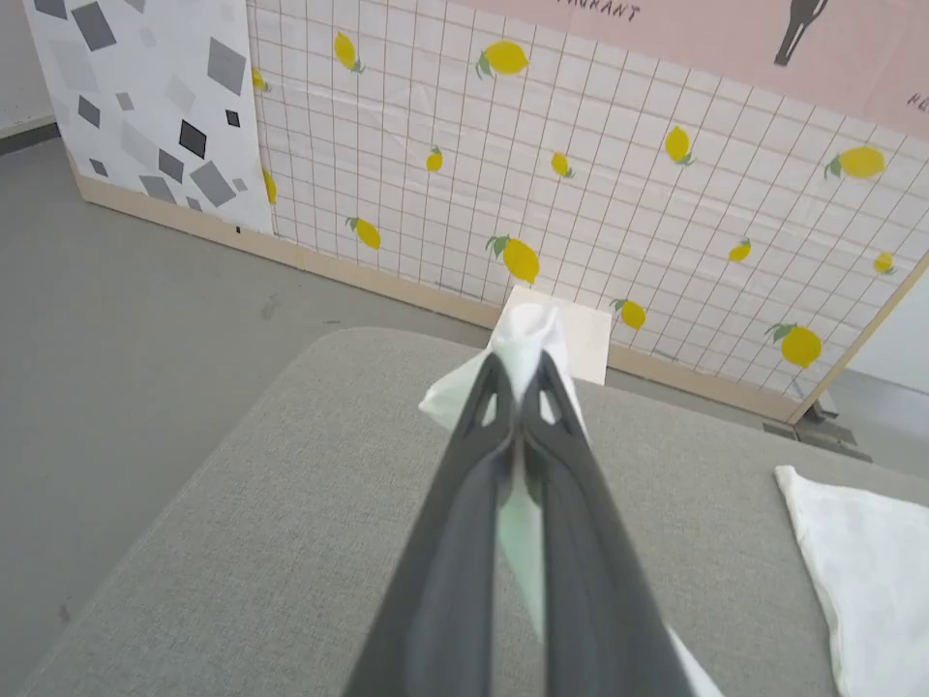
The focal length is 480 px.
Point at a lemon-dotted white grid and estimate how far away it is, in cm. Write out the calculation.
Pixel: (634, 226)
Opposite edges: (270, 89), (900, 282)
Apparent size = √((900 - 270)² + (282 - 89)²) = 659 px
True size ≈ 123.3 cm
Depth = focal length × true size / apparent size = 480 × 123.3 / 659 = 89.8 cm
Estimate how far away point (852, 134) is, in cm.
72.7
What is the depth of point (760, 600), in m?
0.357
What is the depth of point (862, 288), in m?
0.862
